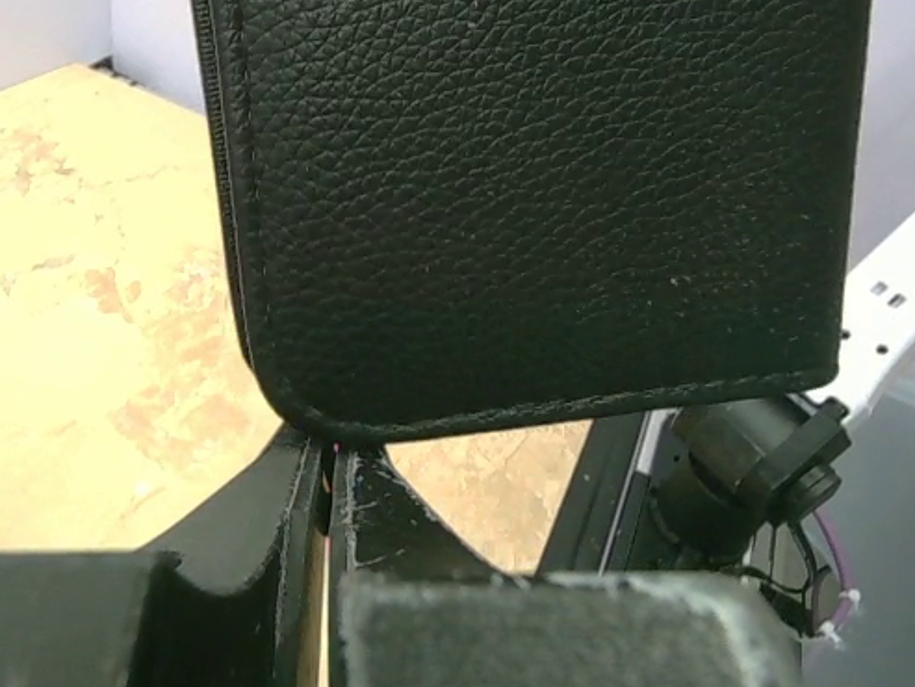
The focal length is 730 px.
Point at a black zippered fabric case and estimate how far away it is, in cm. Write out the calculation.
Pixel: (535, 95)
Edges: (214, 147), (854, 147)
Size in the image = 854 - 214 = 640 px
Physical size ≈ 9.9 cm
Distance = focal length · physical size / size in the image = 730 · 9.9 / 640 = 11.3 cm
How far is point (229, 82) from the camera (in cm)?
9.9
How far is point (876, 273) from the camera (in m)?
0.387
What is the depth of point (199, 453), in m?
0.482
